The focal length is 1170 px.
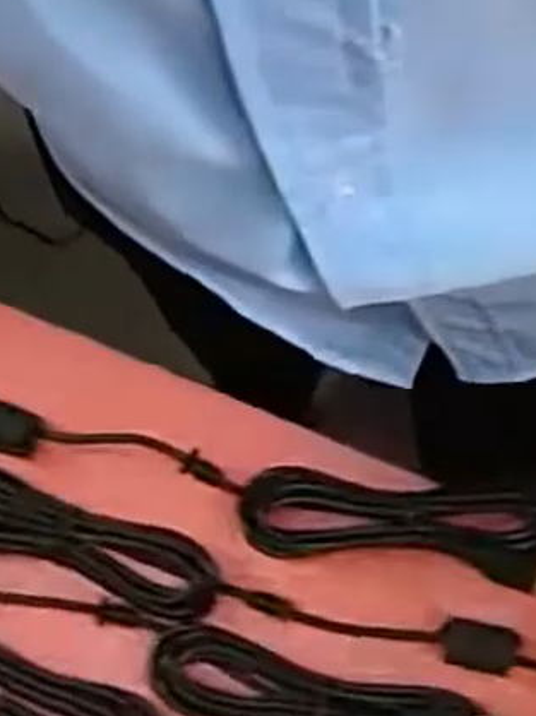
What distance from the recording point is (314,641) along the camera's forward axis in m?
0.50

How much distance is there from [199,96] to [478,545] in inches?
12.39

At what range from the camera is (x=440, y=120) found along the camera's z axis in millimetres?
287

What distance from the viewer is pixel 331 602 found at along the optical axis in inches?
20.69

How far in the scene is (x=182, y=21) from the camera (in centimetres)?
23.8

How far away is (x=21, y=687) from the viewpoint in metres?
0.50

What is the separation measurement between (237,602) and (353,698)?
66mm

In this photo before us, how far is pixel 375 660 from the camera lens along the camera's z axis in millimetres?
501

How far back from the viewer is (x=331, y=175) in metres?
0.29

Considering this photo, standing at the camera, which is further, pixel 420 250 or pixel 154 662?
pixel 154 662

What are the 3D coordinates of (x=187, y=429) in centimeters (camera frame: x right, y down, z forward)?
(-3.9, 3.6, 58.2)

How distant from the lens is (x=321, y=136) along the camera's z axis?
10.80 inches

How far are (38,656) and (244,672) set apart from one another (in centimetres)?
9.1

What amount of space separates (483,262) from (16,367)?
296mm

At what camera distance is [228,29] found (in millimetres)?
234

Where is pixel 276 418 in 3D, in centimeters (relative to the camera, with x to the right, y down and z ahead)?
(0.4, 3.0, 57.0)

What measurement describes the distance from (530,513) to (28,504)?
22.5cm

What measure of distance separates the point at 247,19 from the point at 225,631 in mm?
327

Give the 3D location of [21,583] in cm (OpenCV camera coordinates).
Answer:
(-11.0, 10.0, 52.0)

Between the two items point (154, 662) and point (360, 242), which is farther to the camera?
point (154, 662)
